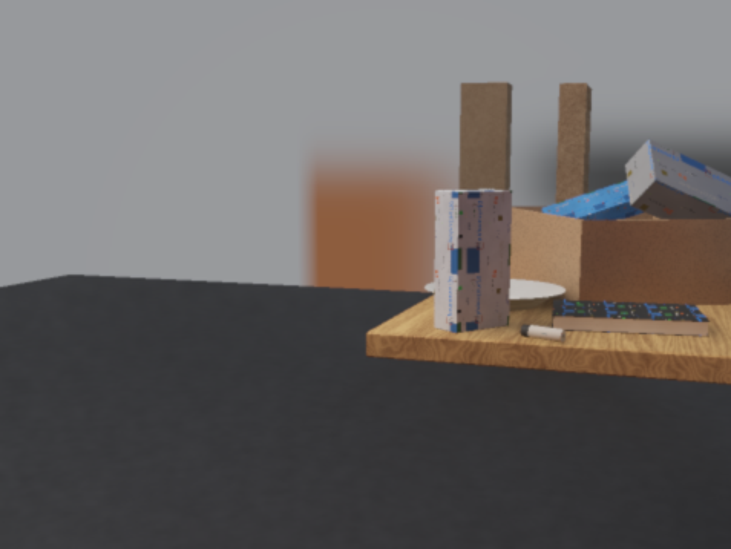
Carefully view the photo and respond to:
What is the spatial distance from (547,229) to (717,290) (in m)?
0.256

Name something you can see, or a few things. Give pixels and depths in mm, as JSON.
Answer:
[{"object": "book", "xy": [629, 318], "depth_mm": 953}, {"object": "box", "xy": [679, 186], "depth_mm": 1191}]

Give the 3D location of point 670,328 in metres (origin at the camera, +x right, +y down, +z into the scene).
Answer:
(0.351, 0.063, 0.944)

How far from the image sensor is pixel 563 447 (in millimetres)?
2657

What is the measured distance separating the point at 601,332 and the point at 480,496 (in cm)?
141.1

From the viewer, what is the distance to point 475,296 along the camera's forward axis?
0.967m

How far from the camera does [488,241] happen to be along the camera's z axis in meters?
0.968

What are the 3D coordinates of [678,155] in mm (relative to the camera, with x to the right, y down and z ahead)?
(472, -179, 1244)

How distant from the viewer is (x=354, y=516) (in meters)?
2.140

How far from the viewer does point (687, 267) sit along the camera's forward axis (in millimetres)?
1138

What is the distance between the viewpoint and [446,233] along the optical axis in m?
0.958

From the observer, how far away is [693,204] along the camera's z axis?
47.26 inches

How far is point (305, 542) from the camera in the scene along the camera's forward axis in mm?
1993
